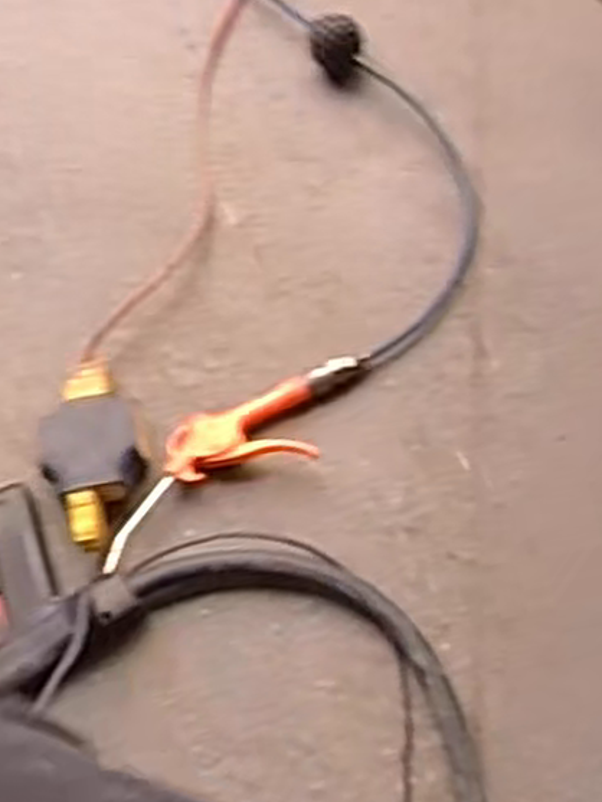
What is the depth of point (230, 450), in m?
0.90
